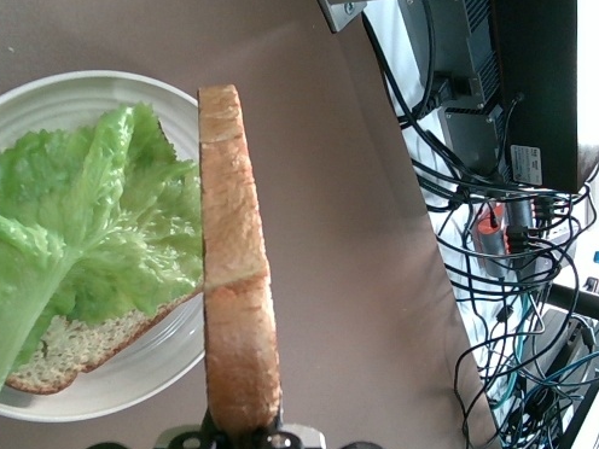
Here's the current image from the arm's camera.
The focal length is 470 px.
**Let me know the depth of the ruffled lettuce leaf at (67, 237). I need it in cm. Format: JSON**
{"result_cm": 21.8}

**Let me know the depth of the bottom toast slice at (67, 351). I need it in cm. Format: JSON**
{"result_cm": 24.6}

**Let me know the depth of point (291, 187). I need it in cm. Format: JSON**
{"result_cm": 37.3}

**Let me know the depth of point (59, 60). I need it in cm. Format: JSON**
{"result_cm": 23.7}

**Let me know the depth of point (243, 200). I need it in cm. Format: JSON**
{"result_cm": 13.9}

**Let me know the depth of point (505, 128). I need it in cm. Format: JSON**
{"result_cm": 47.2}

